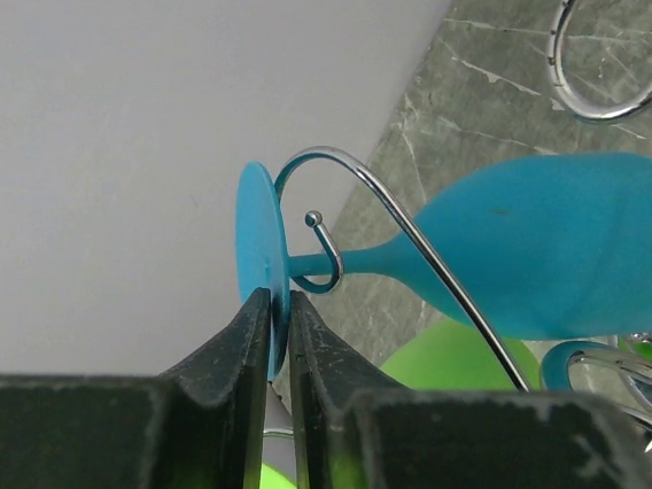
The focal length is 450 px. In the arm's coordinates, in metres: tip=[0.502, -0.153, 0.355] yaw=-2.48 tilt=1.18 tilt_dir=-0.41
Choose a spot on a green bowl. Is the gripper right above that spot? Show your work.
Green bowl: pixel (449, 356)
Going straight down, the gripper lands at: (600, 288)
Error right in the picture ≈ -0.012 m
Error up in the picture ≈ -0.033 m
Picture right, in the arm's axes = (cos(yaw), sin(yaw)) = (cos(-2.48), sin(-2.48)) = (-0.789, -0.614)
Picture up, in the arm's axes = (-sin(yaw), cos(yaw)) = (0.614, -0.789)
Move = error right × picture right + error up × picture up = -0.012 × (-0.789, -0.614) + (-0.033) × (0.614, -0.789) = (-0.011, 0.033) m
Target = tip + move = (0.502, -0.153) + (-0.011, 0.033) = (0.491, -0.120) m
Distance to move = √((-0.011)² + 0.033²) = 0.035 m
Lined up (within 0.02 m)? 0.035 ≥ 0.02, so no
